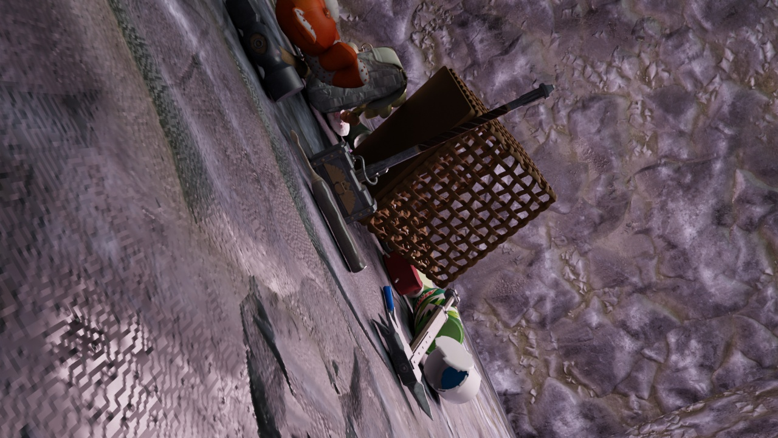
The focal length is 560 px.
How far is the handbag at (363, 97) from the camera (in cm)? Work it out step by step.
Edge pixels: (305, 82), (407, 82)
True size across the line of sight ≈ 17.8 cm
Size in pixels = 407 - 305 = 102 px
Depth = focal length * true size / size in pixels = 560 * 17.8 / 102 = 97.7 cm
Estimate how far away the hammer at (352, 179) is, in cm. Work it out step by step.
Edge pixels: (334, 193), (552, 85)
True size across the line of sight ≈ 31.4 cm
Size in pixels = sqrt((552 - 334)^2 + (193 - 85)^2) = 243 px
Depth = focal length * true size / size in pixels = 560 * 31.4 / 243 = 72.4 cm
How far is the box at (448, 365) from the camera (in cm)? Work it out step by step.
Edge pixels: (451, 337), (451, 402)
True size across the line of sight ≈ 10.4 cm
Size in pixels = 402 - 337 = 65 px
Depth = focal length * true size / size in pixels = 560 * 10.4 / 65 = 89.6 cm
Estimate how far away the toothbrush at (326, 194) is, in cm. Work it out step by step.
Edge pixels: (291, 131), (360, 271)
True size across the line of sight ≈ 18.6 cm
Size in pixels = sqrt((360 - 291)^2 + (271 - 131)^2) = 156 px
Depth = focal length * true size / size in pixels = 560 * 18.6 / 156 = 66.8 cm
